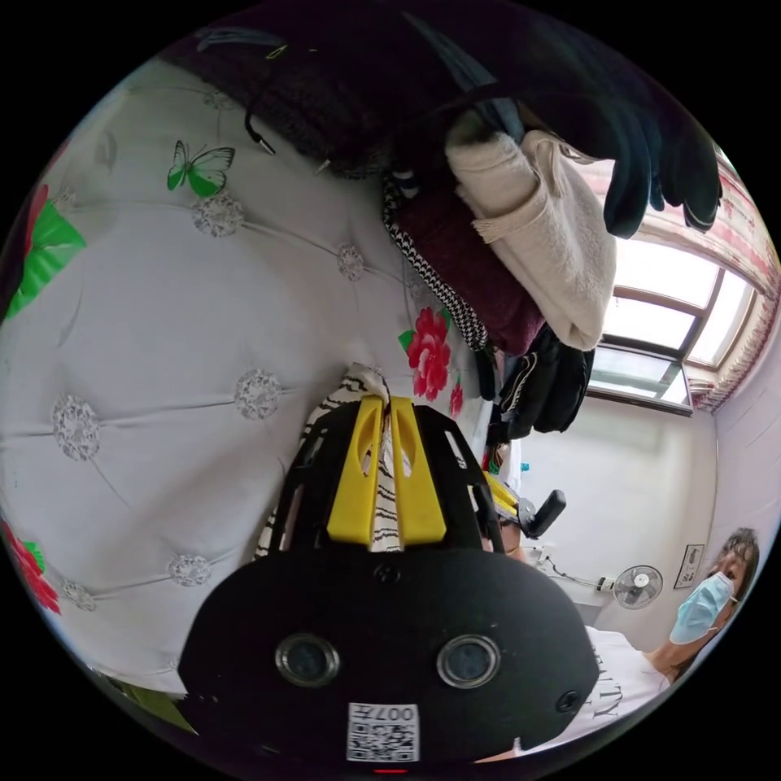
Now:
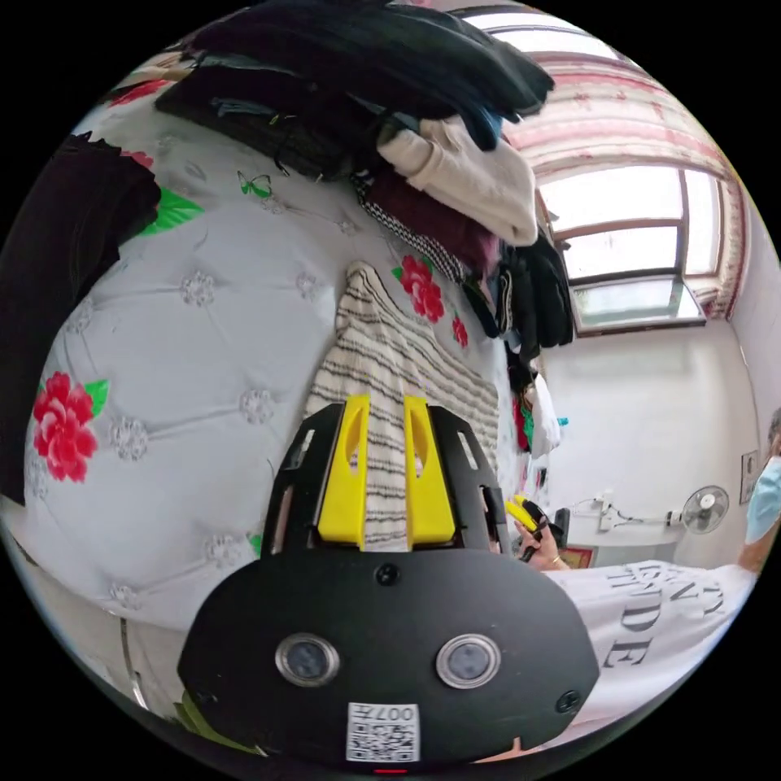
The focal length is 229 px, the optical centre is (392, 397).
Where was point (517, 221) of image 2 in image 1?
[585, 325]
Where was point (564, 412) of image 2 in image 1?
[527, 458]
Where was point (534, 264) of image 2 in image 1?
[566, 356]
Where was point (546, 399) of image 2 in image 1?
[517, 454]
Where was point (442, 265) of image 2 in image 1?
[463, 325]
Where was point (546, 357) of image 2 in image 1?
hidden
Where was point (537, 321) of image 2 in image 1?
[542, 409]
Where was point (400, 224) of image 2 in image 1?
[431, 269]
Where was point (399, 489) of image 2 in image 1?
hidden
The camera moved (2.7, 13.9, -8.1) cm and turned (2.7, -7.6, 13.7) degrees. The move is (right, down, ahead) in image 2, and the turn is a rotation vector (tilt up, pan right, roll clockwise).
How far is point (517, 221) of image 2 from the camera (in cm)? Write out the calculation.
Same point in image 1: (585, 325)
Lens distortion: too large to triangulate
Depth by eye ≈ 24.9 cm
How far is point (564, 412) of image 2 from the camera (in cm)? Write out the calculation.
Same point in image 1: (527, 458)
Lens distortion: too large to triangulate
Depth by eye ≈ 156.9 cm
